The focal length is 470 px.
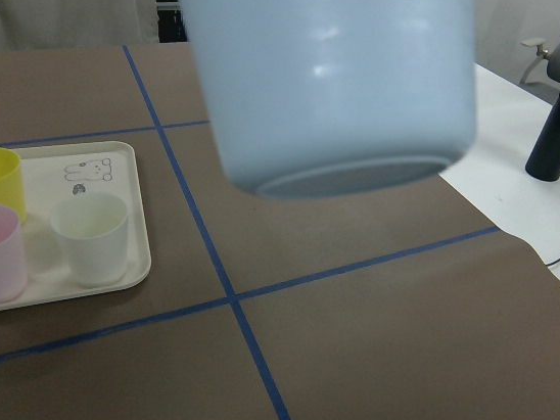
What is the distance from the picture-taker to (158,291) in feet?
1.735

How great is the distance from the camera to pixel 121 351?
46.7cm

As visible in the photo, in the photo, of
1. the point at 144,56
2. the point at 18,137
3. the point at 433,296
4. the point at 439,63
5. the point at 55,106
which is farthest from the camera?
the point at 144,56

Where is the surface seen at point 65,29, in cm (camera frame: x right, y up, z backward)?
(-71.2, 60.2, -157.0)

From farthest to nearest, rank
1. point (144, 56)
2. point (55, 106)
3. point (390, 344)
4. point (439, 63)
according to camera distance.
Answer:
1. point (144, 56)
2. point (55, 106)
3. point (390, 344)
4. point (439, 63)

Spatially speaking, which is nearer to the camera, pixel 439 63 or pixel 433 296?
pixel 439 63

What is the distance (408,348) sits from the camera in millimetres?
496

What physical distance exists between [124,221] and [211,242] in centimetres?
13.5

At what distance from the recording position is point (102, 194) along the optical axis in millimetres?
524

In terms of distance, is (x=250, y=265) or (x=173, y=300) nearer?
(x=173, y=300)

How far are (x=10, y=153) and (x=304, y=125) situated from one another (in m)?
0.543

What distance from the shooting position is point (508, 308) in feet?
1.806

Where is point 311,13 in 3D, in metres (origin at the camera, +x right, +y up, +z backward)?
(0.008, 0.053, -0.127)

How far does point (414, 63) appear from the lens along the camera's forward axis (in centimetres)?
13.5

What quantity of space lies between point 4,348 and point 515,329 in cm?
53.1

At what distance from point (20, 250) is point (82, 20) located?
1.333 metres

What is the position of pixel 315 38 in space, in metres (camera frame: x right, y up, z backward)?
(0.010, 0.047, -0.129)

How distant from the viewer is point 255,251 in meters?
0.591

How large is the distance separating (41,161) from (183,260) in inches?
11.84

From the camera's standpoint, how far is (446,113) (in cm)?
14.1

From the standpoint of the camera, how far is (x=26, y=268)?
507mm

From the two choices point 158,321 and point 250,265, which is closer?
point 158,321

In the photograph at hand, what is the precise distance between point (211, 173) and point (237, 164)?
1.884 feet
